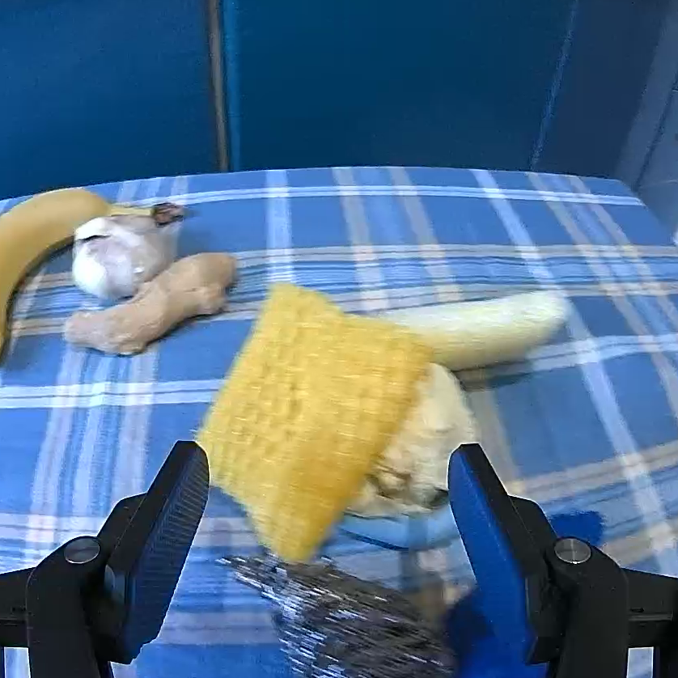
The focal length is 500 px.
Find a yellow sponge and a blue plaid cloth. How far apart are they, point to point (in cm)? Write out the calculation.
Yellow sponge: pixel (319, 388), depth ≈ 15.1 cm
Blue plaid cloth: pixel (647, 417), depth ≈ 21.3 cm
Offset across the image ≈ 16.5 cm
Depth offset = 21.3 - 15.1 = 6.2 cm
Straight-line distance = √(offset across the image² + depth offset²) = √(16.5² + 6.2²) = 17.6 cm
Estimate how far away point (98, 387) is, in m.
0.215
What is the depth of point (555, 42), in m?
0.549
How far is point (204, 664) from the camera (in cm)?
13.9
